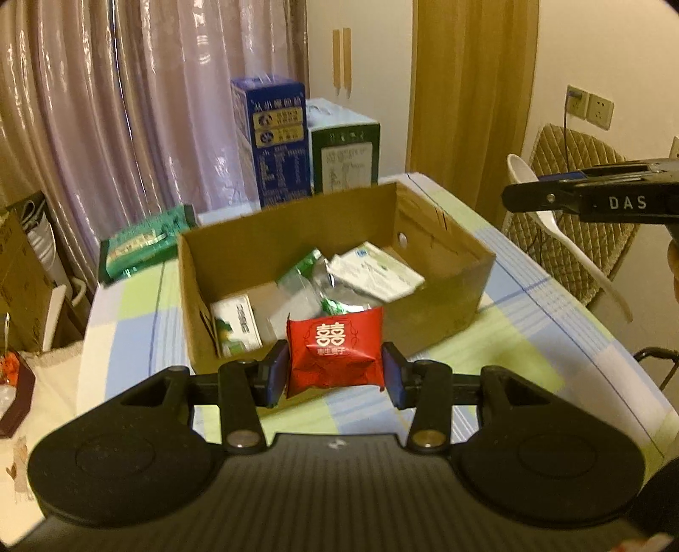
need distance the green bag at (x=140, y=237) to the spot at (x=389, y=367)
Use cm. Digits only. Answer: 54.2
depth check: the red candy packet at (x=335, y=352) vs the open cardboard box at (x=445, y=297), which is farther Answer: open cardboard box
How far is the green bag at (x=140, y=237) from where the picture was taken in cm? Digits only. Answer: 49.3
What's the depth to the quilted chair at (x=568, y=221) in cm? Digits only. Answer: 73.9
